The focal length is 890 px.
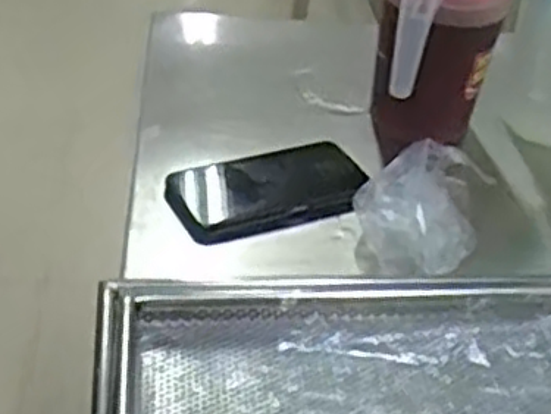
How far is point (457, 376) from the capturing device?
575 millimetres

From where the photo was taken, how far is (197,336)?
586 millimetres

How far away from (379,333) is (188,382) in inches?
5.21

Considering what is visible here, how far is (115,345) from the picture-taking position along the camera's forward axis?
21.56 inches

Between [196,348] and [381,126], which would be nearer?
[196,348]

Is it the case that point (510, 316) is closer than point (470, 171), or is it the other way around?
point (510, 316)

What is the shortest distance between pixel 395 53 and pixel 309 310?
0.258 m

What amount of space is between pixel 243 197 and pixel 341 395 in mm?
226

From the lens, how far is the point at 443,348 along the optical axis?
0.591 metres

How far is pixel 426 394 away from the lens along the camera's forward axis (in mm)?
560

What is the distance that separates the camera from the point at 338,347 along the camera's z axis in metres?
0.586

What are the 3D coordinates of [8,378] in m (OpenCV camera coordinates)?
(-0.557, 0.357, 1.855)

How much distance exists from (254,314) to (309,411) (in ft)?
0.266

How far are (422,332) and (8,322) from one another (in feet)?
4.693

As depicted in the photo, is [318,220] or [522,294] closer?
[522,294]

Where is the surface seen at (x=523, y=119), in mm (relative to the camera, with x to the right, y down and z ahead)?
(229, -81, 820)

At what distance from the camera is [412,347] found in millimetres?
592

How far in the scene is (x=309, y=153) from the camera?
77.4 centimetres

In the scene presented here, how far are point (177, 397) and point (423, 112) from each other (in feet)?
1.368

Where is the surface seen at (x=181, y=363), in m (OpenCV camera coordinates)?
(-0.060, 0.100, 0.570)

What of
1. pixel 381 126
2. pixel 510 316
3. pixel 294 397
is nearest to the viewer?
pixel 294 397

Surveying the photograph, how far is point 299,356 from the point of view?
22.85 inches

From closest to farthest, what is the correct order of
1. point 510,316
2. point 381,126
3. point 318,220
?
point 510,316 < point 318,220 < point 381,126
